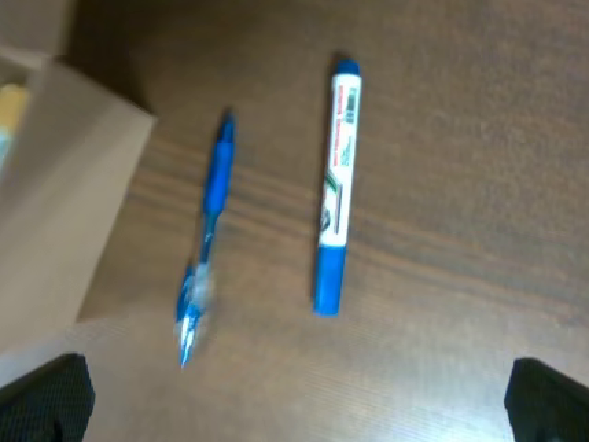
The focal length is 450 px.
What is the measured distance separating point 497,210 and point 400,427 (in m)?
0.134

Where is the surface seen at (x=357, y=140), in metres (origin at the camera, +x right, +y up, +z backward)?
(0.036, 0.046, -0.254)

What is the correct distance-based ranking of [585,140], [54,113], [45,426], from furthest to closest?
[585,140] → [54,113] → [45,426]

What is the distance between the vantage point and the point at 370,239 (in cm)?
25.4

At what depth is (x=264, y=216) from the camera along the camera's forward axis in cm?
25.9

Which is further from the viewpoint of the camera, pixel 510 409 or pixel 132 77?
pixel 132 77

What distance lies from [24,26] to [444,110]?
20.4 centimetres

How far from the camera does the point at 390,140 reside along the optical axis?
25.2 centimetres

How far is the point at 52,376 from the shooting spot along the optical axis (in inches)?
3.24

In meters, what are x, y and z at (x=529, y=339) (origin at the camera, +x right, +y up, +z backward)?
(0.131, -0.066, -0.246)

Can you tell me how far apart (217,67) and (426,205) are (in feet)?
0.475

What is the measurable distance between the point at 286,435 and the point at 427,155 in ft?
0.591

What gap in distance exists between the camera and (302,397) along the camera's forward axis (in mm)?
258

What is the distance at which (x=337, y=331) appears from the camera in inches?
10.07

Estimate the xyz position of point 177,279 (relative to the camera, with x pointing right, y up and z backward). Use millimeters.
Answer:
(-68, -34, -264)

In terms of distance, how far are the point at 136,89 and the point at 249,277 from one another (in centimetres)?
13.0

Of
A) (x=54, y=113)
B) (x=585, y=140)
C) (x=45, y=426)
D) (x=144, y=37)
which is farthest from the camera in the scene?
(x=144, y=37)

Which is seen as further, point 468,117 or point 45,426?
point 468,117

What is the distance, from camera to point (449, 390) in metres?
0.251

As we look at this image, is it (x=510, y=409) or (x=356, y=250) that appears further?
(x=356, y=250)

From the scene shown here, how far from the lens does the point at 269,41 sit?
258mm

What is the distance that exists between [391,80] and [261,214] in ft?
0.352

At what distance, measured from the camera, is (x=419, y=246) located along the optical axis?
25.1 centimetres
